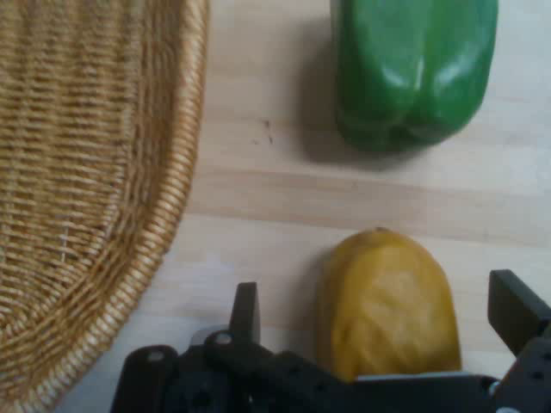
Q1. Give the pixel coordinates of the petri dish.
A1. I can't find the petri dish in this picture.

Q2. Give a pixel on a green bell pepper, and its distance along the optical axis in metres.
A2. <413, 70>, 0.195m

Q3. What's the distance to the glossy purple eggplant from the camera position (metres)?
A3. I don't see the glossy purple eggplant anywhere in the frame.

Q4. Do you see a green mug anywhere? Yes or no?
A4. no

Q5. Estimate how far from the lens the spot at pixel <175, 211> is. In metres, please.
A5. 0.193m

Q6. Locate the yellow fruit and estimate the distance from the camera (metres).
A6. <387, 301>, 0.182m

